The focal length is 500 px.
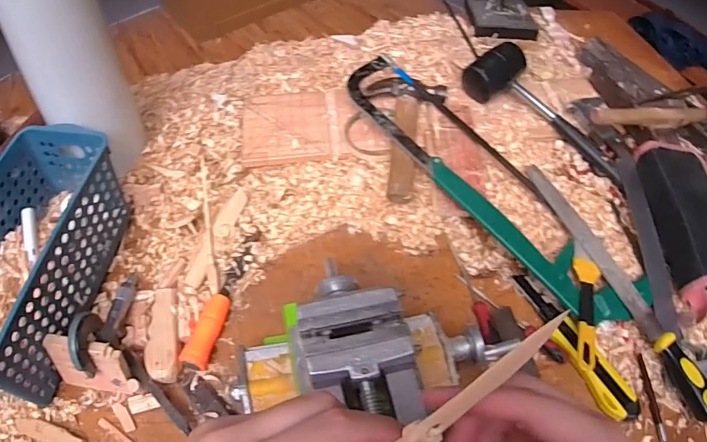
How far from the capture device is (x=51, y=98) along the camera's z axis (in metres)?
0.453

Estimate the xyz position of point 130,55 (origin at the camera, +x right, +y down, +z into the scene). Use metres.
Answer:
(-1.002, -0.728, 1.972)

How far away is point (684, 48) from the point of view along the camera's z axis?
1.072m

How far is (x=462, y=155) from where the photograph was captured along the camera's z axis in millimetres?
571

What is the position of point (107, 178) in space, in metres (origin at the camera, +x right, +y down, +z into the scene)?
(-0.255, -0.040, 0.470)

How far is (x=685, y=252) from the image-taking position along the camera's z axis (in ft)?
1.509

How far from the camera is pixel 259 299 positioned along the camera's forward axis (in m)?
0.496

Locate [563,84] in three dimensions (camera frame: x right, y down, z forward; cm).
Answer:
(31.6, -19.8, 67.5)

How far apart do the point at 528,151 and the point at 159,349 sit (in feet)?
1.573

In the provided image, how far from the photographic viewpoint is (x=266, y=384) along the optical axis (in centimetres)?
39.5

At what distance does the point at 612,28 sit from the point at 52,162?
982 millimetres

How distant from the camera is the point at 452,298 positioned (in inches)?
19.57

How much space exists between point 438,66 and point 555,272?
0.371 meters

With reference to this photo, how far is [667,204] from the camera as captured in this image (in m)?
0.498

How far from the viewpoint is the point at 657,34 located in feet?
3.657
